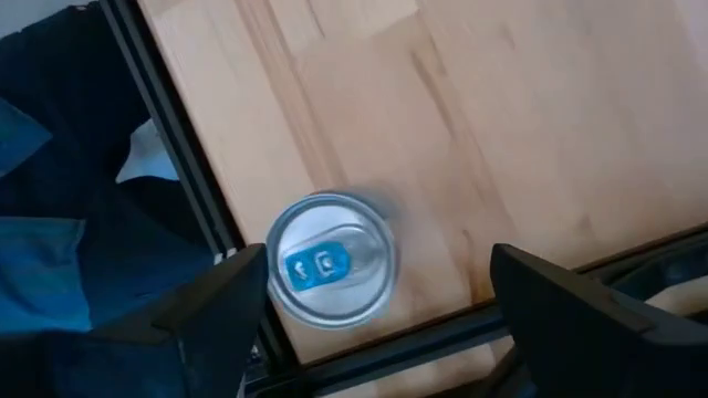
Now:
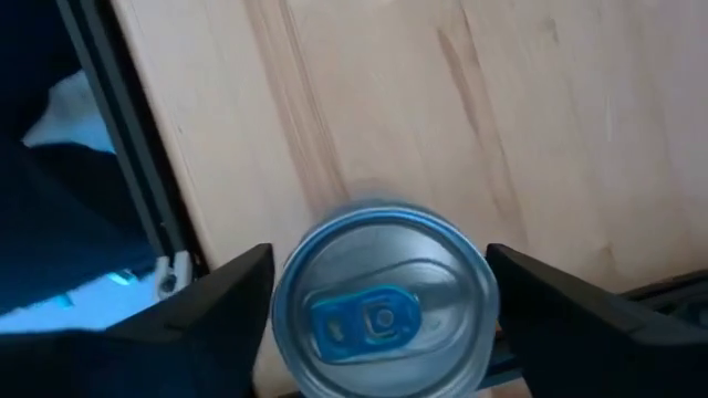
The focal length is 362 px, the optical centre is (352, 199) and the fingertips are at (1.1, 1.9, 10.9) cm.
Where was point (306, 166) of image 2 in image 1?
[316, 171]
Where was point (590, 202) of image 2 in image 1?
[562, 180]
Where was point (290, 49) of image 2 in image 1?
[296, 85]
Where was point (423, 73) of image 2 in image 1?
[402, 89]
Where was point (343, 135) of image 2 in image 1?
[342, 145]
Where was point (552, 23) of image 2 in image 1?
[508, 32]
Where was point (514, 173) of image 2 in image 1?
[490, 161]
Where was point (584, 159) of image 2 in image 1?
[552, 143]
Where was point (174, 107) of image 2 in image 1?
[216, 138]
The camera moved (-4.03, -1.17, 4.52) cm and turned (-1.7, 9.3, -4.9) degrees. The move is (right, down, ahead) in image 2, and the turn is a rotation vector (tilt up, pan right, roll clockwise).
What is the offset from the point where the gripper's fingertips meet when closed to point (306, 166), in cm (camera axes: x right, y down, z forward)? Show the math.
In image 1: (316, 171)
Lens distortion: small
Corrected for the turn = (316, 171) rotated by (1.7, -9.3, 4.9) degrees = (258, 154)
Shift in x = 258 - 306 = -48 px
Pixels from centre = 258 - 352 = -94 px
Depth = (focal length × move right - pixels from centre × move ahead) / shift = (362 × (-4.03) - (-94) × 4.52) / (-48) = (-1458.86 - (-424.88)) / (-48) = -1033.98 / (-48) = 21.5 cm
Right of the camera = (x - centre x) × depth / focal length = (306 - 352) × 21.5 / 362 = -2.7 cm
Down from the camera = (y - centre y) × depth / focal length = (166 - 199) × 21.5 / 362 = -2.0 cm
From the fingertips = (right, down, depth) - fingertips = (-2.7, -2.0, 21.5) - (1.1, 1.9, 10.9) = (-3.8, -3.9, 10.6) cm
Is that point where the fingertips would close? no
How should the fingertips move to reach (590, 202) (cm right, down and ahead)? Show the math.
In image 1: (562, 180)
Lens distortion: small
Corrected for the turn = (562, 180) rotated by (1.7, -9.3, 4.9) degrees = (491, 185)
Shift in x = 491 - 590 = -99 px
Pixels from centre = 491 - 352 = 139 px
Depth = (focal length × move right - pixels from centre × move ahead) / shift = (362 × (-4.03) - 139 × 4.52) / (-99) = (-1458.86 - 628.28) / (-99) = -2087.14 / (-99) = 21.1 cm
Right of the camera = (x - centre x) × depth / focal length = (590 - 352) × 21.1 / 362 = 13.9 cm
Down from the camera = (y - centre y) × depth / focal length = (202 - 199) × 21.1 / 362 = 0.2 cm
From the fingertips = (right, down, depth) - fingertips = (13.9, 0.2, 21.1) - (1.1, 1.9, 10.9) = (12.8, -1.7, 10.2) cm
Is that point where the fingertips would close? no
